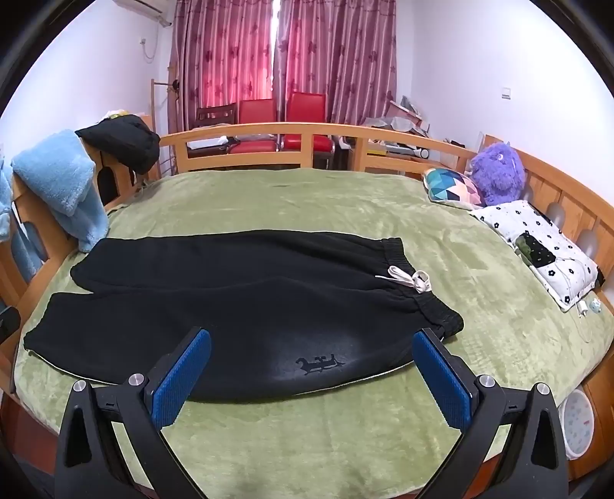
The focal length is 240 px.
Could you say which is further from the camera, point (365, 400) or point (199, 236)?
point (199, 236)

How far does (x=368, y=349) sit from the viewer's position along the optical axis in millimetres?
373

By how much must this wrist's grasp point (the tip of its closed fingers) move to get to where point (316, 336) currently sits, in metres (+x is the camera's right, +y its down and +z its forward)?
(0.008, 0.089, 0.259)

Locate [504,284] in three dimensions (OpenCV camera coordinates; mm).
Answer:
(560, 67, 520)

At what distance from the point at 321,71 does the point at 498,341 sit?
100.38 inches

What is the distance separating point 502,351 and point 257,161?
4.034 ft

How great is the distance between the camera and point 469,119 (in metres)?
1.242

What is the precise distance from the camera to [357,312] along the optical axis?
0.415m

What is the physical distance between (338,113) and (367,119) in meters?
0.318

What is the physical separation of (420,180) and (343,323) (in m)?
1.124

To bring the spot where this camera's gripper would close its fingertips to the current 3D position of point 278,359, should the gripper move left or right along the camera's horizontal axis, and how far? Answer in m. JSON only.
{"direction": "left", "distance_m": 0.054}

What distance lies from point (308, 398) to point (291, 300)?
173 millimetres

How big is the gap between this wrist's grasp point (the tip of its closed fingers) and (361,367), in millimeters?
240

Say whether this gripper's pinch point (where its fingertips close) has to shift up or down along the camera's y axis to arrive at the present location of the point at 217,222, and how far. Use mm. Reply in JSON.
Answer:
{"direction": "up", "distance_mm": 163}

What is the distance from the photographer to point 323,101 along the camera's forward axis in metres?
1.912

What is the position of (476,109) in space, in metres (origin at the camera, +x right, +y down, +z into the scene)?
(1.208, -1.112, 1.147)

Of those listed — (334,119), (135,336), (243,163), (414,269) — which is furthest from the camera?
(334,119)

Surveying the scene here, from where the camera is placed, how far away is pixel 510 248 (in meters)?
0.701

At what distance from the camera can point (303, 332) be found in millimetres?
390

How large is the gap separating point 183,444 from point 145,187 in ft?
3.998

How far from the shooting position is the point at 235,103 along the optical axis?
1909 millimetres

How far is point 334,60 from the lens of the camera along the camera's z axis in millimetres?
1753

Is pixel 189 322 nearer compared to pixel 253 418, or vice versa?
pixel 253 418

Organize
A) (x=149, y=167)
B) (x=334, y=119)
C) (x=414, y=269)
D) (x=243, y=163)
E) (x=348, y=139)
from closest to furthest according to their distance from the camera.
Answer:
(x=414, y=269) < (x=149, y=167) < (x=243, y=163) < (x=348, y=139) < (x=334, y=119)

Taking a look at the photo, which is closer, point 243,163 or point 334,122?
point 243,163

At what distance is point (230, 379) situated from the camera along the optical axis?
30.9 centimetres

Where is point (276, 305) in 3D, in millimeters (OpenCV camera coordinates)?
(-61, 76, 408)
